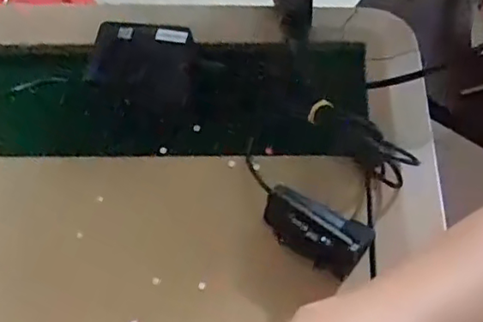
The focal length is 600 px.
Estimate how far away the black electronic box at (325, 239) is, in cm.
41.4
